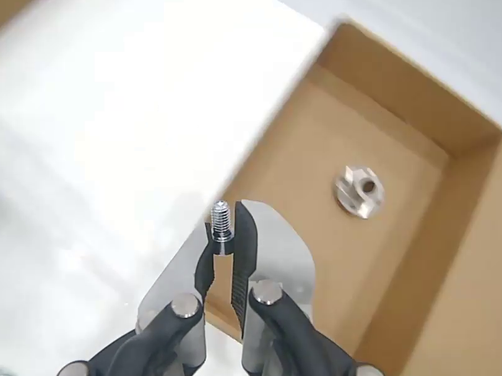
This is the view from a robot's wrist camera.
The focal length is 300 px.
Looking at the picture, what's the actual width of the tiny nut?
5.4 centimetres
What's the distance to the tiny nut from the camera position?
31.1 centimetres
